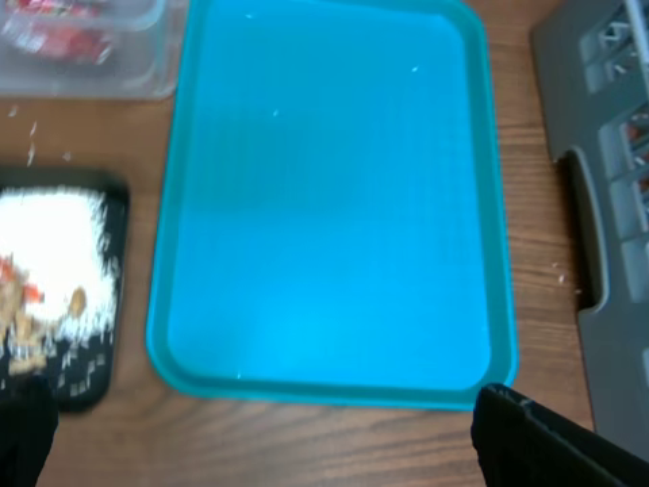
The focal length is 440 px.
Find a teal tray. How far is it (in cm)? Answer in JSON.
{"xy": [333, 284], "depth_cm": 37.5}
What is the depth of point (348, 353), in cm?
36.0
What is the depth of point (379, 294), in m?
0.377
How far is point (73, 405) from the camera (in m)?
0.331
